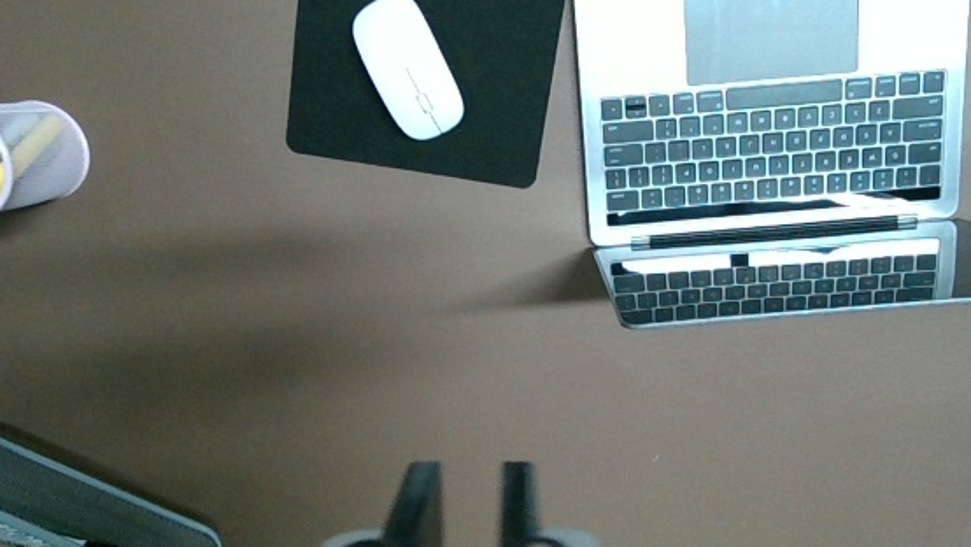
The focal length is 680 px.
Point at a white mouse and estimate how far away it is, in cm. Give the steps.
Location: (405, 65)
Edge pixels: (375, 0), (438, 135)
Apparent size = √((438 - 375)² + (135 - 0)²) = 149 px
True size ≈ 11.2 cm
Distance from the camera = focal length × true size / apparent size = 680 × 11.2 / 149 = 51.1 cm
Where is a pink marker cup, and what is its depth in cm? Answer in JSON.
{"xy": [53, 160], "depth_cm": 52.4}
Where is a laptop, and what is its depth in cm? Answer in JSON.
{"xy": [773, 83], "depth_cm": 53.5}
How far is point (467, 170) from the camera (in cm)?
55.8
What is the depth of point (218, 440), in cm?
61.5
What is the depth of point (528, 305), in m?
0.583
